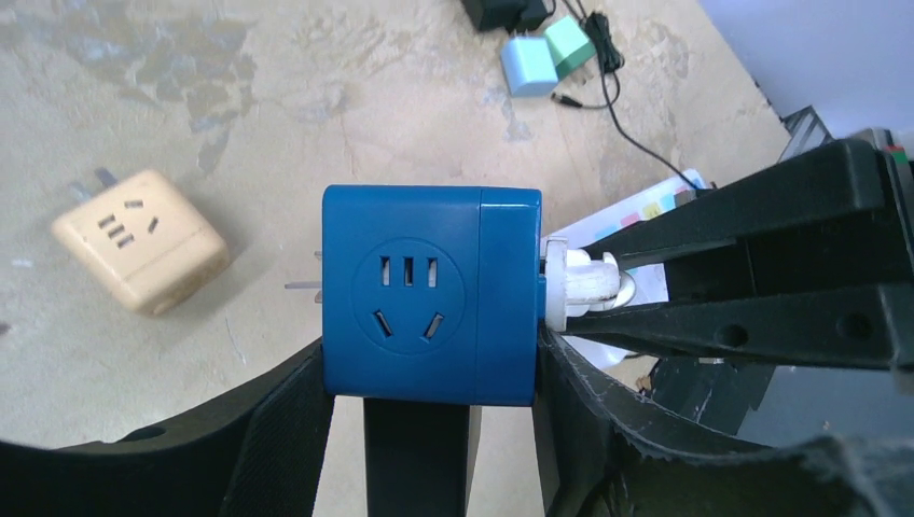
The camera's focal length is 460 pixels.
Operator: The white plug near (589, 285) stays put; if you carried the beige cube adapter there, would you move it right or left across the image?
Robot: Right.
Operator: If the robot picked up the beige cube adapter and set it down at the white plug, would the object move farther from the camera or closer to the camera?
Robot: Closer.
Operator: Compared to the blue cube socket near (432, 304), is the white plug more to the left or to the right in this photo?
Robot: Right.
Operator: With an aperture of 0.03 m, is the gripper wide enough for the blue cube socket? Yes or no?
Robot: No.
Operator: Is the beige cube adapter a place that the blue cube socket reaches by moving closer to the camera or farther from the camera?
Robot: Farther.
